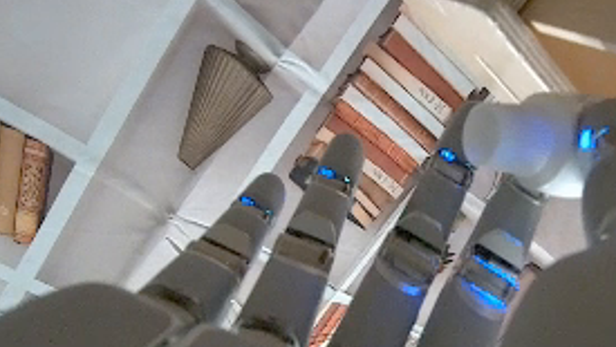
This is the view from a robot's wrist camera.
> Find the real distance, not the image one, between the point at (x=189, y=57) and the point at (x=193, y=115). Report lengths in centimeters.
5.4 cm.
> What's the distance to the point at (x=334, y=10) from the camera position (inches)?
20.9 in.
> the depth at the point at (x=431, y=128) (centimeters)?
58.9 cm.
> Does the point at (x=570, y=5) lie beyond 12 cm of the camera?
Yes.
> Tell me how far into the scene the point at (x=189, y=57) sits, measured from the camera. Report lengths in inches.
21.8 in.
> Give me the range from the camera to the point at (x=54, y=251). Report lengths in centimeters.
60.8 cm.
